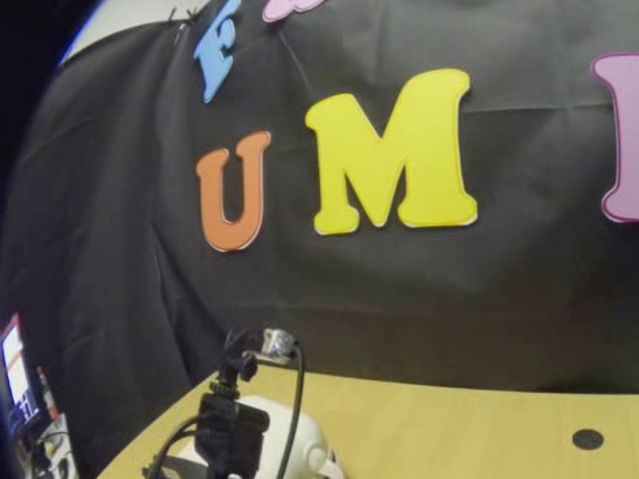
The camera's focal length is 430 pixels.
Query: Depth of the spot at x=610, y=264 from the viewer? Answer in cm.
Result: 58.3 centimetres.
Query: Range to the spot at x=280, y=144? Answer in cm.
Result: 91.7 centimetres.
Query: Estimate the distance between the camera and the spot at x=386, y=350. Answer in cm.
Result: 84.6 centimetres.
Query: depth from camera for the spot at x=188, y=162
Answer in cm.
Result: 111.2 centimetres.
